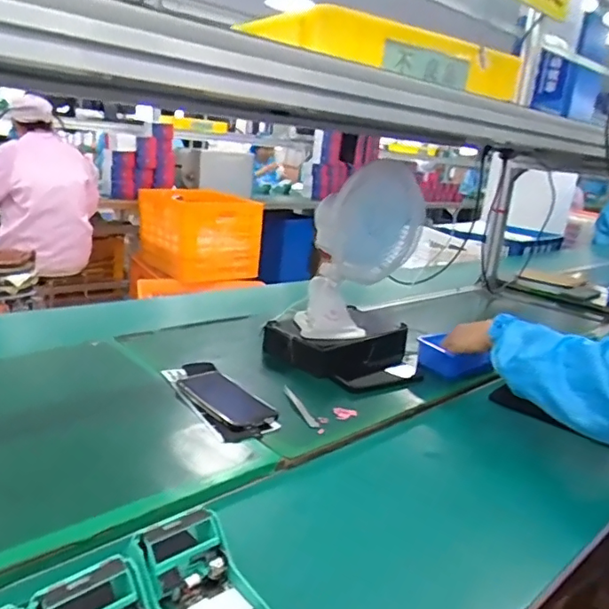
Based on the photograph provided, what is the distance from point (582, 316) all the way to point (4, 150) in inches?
91.53

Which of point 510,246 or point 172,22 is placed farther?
point 510,246

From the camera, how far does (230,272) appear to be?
2.937 meters

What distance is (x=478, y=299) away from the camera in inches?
64.02

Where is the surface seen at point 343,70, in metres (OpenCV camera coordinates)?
(0.044, -0.268, 0.633)

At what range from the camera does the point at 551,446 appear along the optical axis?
821 millimetres

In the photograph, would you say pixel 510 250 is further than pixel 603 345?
Yes

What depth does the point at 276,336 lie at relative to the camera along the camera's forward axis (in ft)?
3.319

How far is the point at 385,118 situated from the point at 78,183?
2214 millimetres

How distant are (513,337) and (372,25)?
49.6 cm

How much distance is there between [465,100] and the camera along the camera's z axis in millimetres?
788

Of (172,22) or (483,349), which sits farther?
(483,349)

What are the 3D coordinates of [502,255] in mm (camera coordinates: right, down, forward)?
(833, -208, 2336)

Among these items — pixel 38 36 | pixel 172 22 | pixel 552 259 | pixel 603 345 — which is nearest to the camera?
pixel 38 36

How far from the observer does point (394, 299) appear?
4.906 ft

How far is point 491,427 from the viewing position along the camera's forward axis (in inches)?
33.67

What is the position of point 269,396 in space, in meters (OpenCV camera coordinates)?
(-0.054, 0.141, 0.851)

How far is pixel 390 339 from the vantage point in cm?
107.0

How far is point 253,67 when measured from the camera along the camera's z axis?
57.2cm

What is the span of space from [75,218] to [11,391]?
188.6cm

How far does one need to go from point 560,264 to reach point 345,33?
2.113 meters

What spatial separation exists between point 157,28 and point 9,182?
7.540ft

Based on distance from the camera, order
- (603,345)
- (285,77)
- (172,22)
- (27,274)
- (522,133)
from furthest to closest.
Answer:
(27,274), (522,133), (603,345), (285,77), (172,22)
